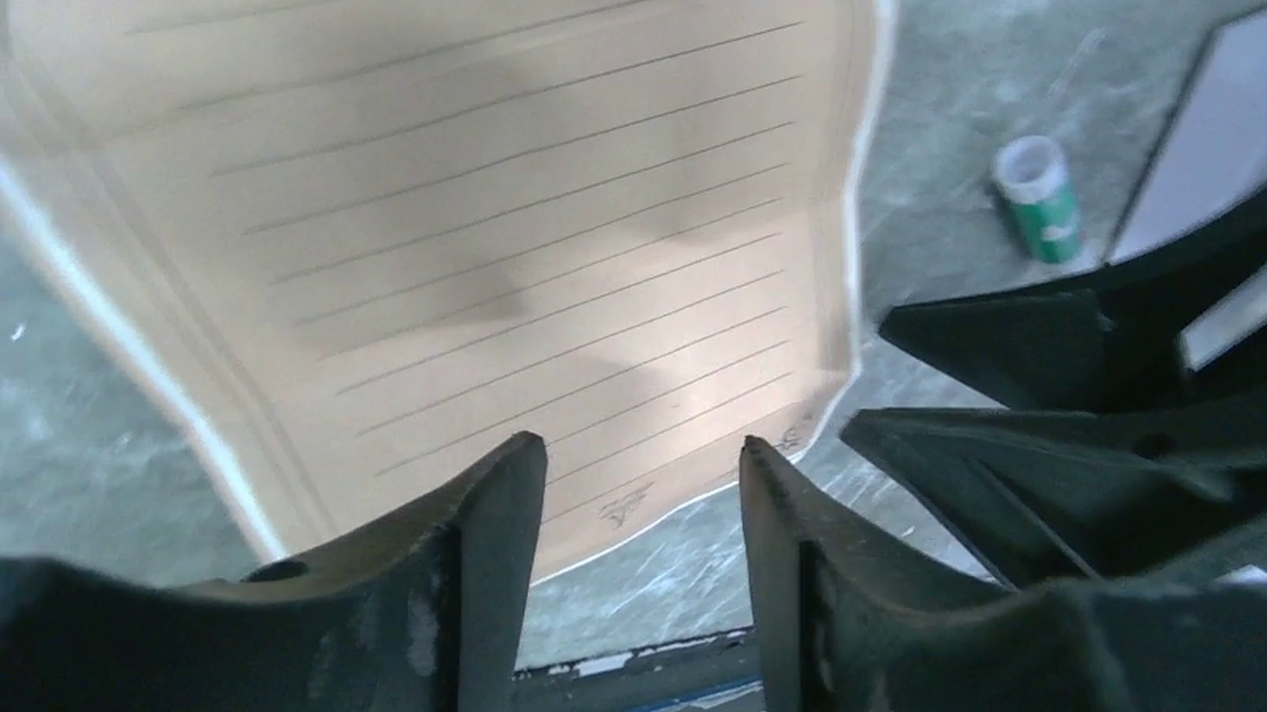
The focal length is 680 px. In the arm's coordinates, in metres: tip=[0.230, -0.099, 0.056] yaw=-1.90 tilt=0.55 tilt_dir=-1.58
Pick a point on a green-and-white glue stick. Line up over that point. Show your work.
Green-and-white glue stick: pixel (1030, 168)
Going straight down, the gripper lands at: (551, 322)
Error right in the picture ≈ 0.168 m
Error up in the picture ≈ 0.012 m
Picture right, in the arm's axes = (cos(yaw), sin(yaw)) = (cos(-1.90), sin(-1.90)) = (-0.323, -0.946)
Picture up, in the arm's axes = (-sin(yaw), cos(yaw)) = (0.946, -0.323)
Move = error right × picture right + error up × picture up = 0.168 × (-0.323, -0.946) + 0.012 × (0.946, -0.323) = (-0.043, -0.163) m
Target = tip + move = (0.230, -0.099) + (-0.043, -0.163) = (0.187, -0.262) m
Length of the move = √((-0.043)² + (-0.163)²) = 0.169 m
Already lined up (within 0.02 m)? 0.169 ≥ 0.02, so no
